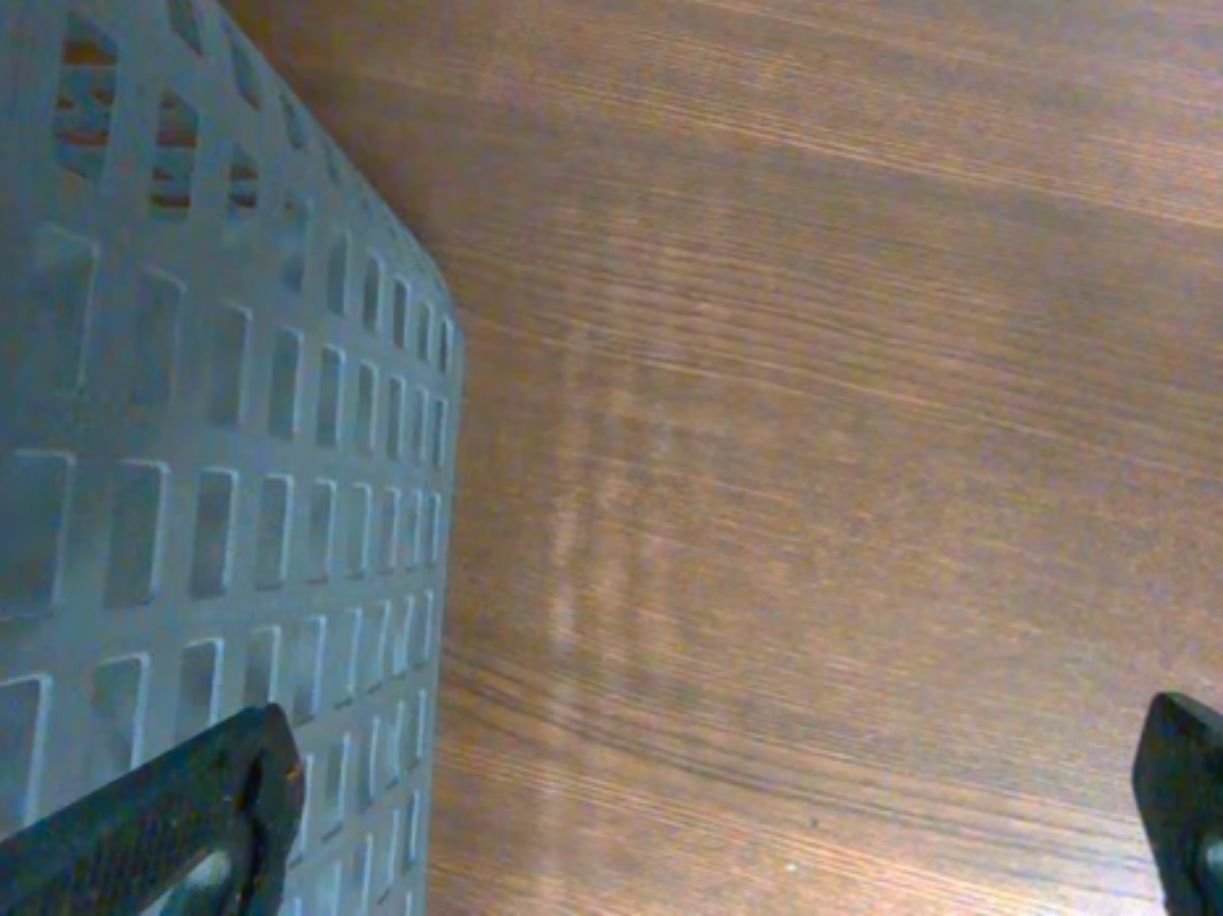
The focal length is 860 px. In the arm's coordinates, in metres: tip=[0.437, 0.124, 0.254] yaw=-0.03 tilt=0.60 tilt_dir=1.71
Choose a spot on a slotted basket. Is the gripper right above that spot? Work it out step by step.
Slotted basket: pixel (145, 497)
Spot straight below the gripper: (791, 611)
Error right in the picture: about -0.113 m
Error up in the picture: about 0.031 m
Picture right, in the arm's axes = (cos(yaw), sin(yaw)) = (cos(-0.03), sin(-0.03)) = (1.000, -0.030)
Picture up, in the arm's axes = (-sin(yaw), cos(yaw)) = (0.030, 1.000)
Move = error right * picture right + error up * picture up = -0.113 * (1.000, -0.030) + 0.031 * (0.030, 1.000) = (-0.112, 0.034) m
Goal = tip + move = (0.437, 0.124) + (-0.112, 0.034) = (0.325, 0.158) m
Length of the move = sqrt((-0.112)^2 + 0.034^2) = 0.117 m
Lined up (within 0.02 m)? 0.117 >= 0.02, so no
